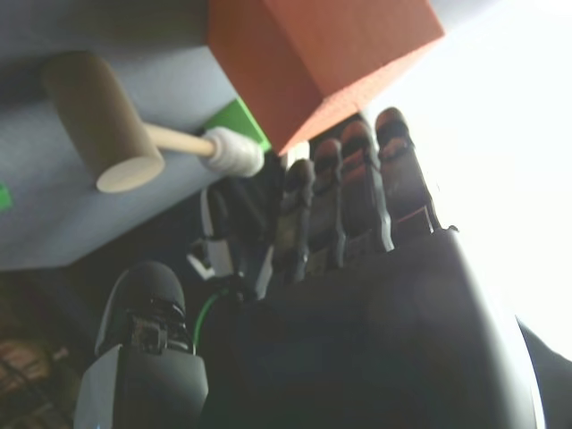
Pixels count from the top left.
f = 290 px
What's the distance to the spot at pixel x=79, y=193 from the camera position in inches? 13.4 inches
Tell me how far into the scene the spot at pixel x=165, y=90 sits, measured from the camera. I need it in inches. 10.0 inches
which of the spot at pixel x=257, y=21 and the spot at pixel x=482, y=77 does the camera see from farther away The spot at pixel x=482, y=77
